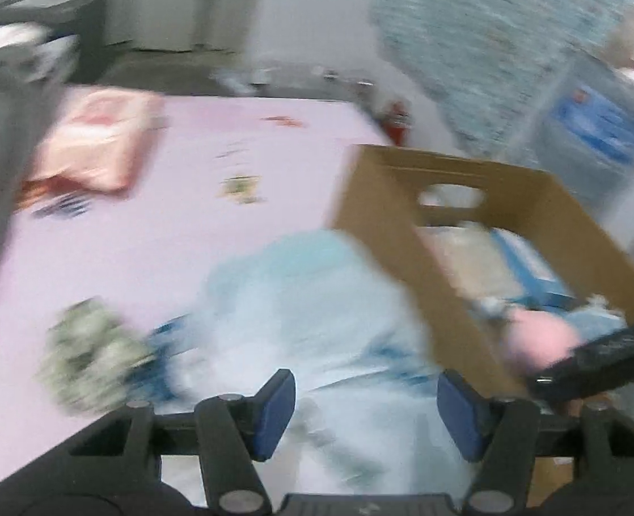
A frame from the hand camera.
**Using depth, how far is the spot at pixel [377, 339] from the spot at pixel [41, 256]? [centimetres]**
The distance is about 31.7 cm.

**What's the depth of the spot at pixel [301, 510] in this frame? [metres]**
Approximately 0.057 m.

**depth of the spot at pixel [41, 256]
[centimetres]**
Somewhere near 34.0 cm.

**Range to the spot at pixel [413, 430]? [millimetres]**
The depth is 203 mm.

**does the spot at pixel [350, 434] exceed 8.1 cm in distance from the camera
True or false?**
true

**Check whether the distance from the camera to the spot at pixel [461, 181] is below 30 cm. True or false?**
false

